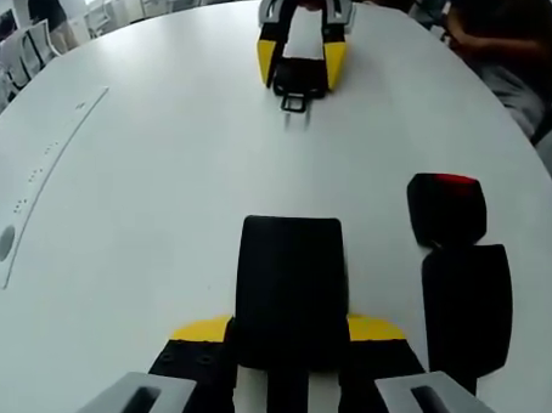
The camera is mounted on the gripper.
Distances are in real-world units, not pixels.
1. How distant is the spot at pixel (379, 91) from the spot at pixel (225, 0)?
2.268 m
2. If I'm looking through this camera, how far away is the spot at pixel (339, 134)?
0.196 m
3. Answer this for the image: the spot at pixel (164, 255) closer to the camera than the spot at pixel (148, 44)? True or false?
true
